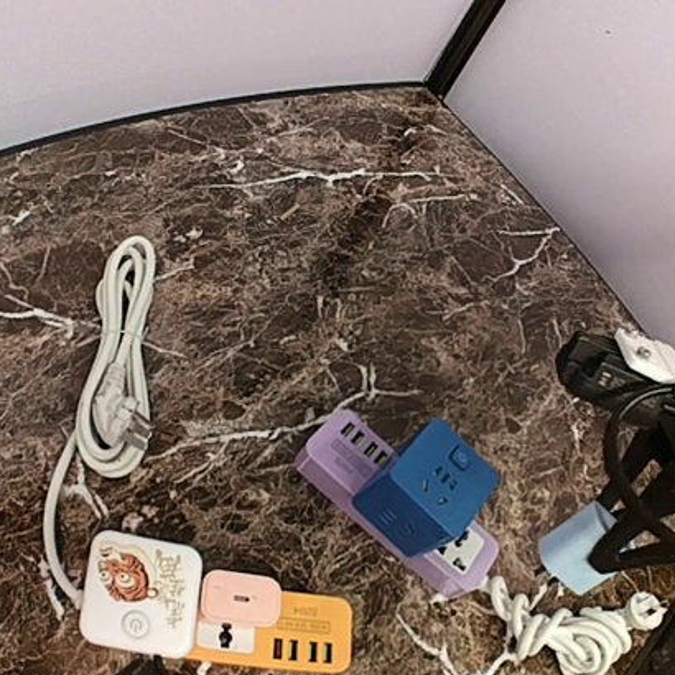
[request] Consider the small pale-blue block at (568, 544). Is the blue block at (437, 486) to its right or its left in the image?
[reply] Left
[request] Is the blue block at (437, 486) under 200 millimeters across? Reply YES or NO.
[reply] YES
